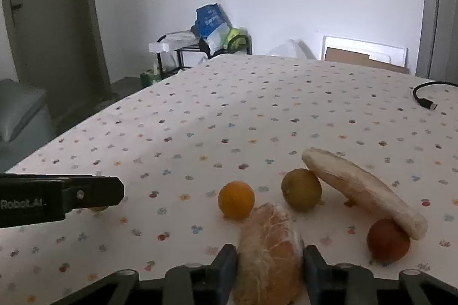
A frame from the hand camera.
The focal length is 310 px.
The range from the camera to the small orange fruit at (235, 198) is 19.6 centimeters.
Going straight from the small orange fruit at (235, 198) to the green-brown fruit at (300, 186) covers 4.1 centimeters.
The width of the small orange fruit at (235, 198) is 2.4 centimeters.
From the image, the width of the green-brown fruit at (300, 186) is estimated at 2.5 centimeters.
